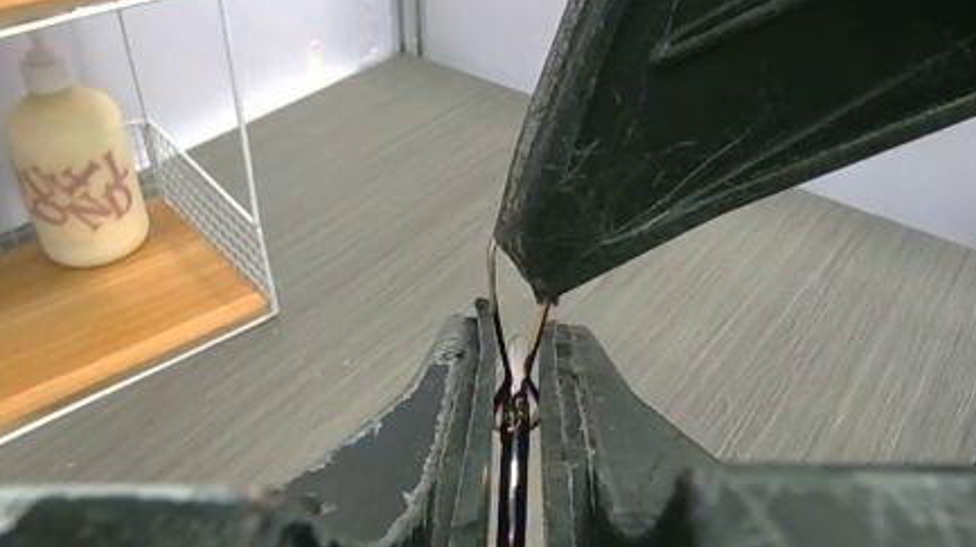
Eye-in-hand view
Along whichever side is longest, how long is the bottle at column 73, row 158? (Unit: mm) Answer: ~160 millimetres
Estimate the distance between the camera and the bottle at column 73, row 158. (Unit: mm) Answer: ~600 millimetres
